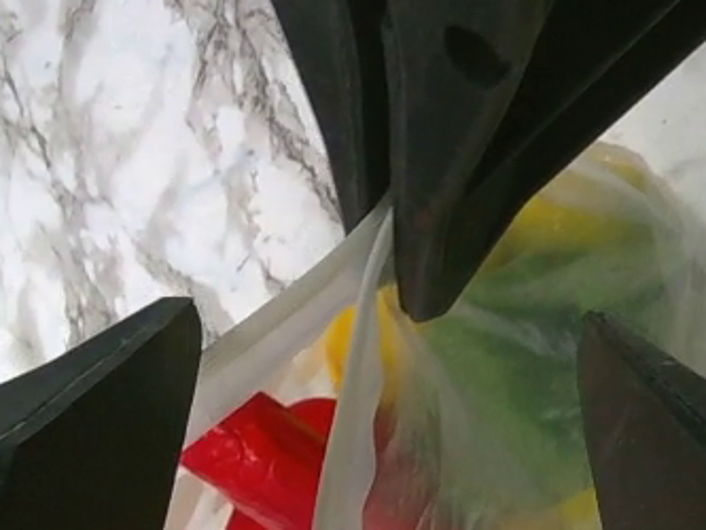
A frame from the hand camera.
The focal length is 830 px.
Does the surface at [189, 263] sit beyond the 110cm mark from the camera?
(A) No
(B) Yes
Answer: A
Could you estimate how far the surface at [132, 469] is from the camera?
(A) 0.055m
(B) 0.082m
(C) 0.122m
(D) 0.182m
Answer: C
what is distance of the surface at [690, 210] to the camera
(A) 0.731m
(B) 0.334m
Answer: B
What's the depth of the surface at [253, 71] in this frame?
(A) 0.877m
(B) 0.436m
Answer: B
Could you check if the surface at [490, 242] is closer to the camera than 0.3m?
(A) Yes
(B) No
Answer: A
